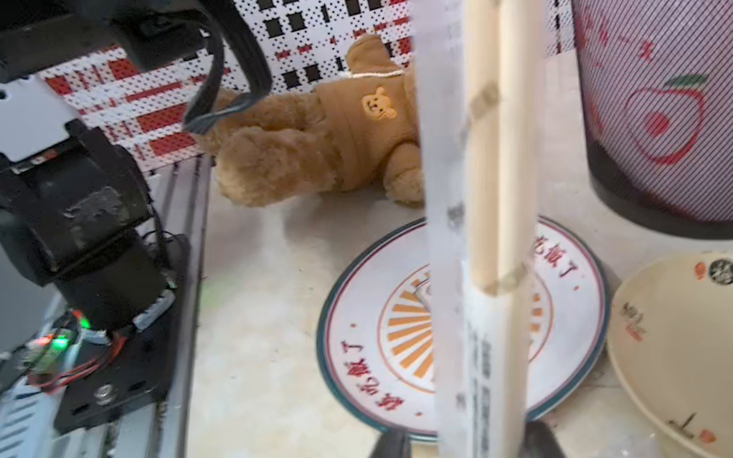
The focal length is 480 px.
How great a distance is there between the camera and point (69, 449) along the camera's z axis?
36.3 centimetres

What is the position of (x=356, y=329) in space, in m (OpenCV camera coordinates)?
(-0.004, 0.066, 0.357)

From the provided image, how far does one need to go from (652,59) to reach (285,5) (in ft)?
1.65

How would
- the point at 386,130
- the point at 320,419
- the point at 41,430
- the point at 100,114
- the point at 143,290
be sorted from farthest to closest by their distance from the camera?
the point at 100,114, the point at 386,130, the point at 143,290, the point at 41,430, the point at 320,419

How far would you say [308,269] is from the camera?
44.9cm

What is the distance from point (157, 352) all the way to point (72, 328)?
0.320 ft

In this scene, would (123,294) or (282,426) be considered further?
(123,294)

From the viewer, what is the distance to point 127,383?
0.38 metres

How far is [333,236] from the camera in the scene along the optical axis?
1.569ft

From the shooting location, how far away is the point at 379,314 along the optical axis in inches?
14.48

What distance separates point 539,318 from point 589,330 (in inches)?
1.70

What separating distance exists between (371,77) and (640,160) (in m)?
0.30

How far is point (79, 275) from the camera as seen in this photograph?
39.4 cm

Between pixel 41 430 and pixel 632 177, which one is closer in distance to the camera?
pixel 632 177

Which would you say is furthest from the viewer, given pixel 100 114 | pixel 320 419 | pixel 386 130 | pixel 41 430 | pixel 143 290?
pixel 100 114

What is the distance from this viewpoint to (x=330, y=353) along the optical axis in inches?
13.12

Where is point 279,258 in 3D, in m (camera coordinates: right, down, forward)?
(-0.075, 0.024, 0.475)

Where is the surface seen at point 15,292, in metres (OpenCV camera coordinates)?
(-0.330, 0.054, 0.547)

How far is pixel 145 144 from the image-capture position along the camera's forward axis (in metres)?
0.70

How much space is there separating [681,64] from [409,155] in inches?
10.42

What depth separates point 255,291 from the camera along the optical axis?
0.45 m

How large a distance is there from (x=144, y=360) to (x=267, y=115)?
22.6 cm

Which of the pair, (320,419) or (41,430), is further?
(41,430)
